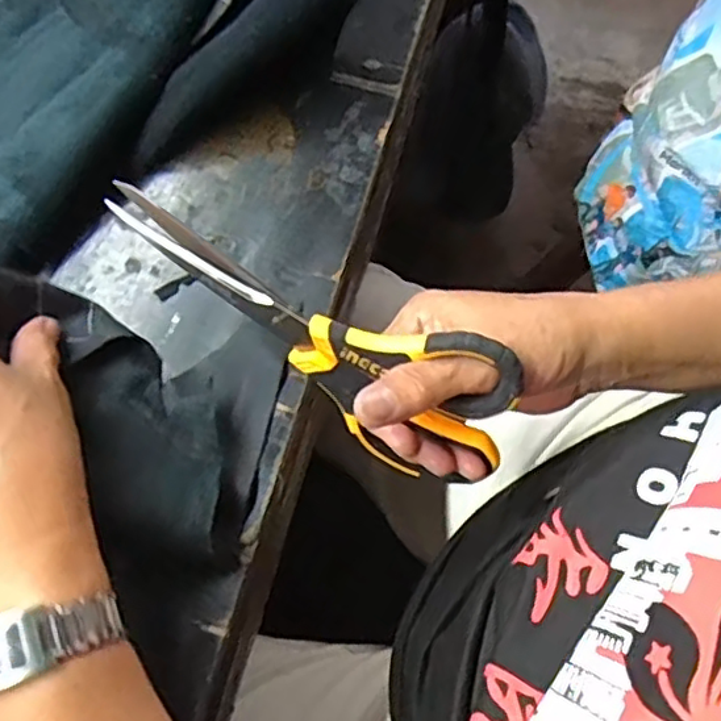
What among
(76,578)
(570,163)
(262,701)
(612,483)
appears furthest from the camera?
(570,163)

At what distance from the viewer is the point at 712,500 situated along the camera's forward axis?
227 mm

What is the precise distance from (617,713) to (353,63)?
0.368 metres

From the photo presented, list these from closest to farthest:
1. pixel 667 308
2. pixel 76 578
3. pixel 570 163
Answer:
pixel 76 578 < pixel 667 308 < pixel 570 163

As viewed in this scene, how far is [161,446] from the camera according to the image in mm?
341

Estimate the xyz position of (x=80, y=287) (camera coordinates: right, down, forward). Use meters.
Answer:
(-0.146, -0.038, 0.390)

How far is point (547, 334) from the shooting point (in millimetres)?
320

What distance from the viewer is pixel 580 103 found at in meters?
1.315

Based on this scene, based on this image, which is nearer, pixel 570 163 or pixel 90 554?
pixel 90 554

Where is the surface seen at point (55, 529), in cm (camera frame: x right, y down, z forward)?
(-11.0, 6.1, 27.0)

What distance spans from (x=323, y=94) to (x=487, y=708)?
0.331 m

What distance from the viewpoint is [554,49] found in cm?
140.3

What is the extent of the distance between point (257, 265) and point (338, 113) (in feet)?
0.349

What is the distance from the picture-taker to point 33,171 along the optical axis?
379 mm

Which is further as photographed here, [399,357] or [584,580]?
[399,357]

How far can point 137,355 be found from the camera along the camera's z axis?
37.1 centimetres

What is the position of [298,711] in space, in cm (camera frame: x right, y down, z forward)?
(-3.8, 21.6, 46.1)

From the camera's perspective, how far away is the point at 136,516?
12.87 inches

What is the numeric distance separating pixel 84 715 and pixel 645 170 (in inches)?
20.77

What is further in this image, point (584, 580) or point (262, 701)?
point (262, 701)

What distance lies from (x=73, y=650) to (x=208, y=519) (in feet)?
0.263

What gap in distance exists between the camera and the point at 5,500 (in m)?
0.266

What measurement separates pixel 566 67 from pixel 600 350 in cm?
117.6
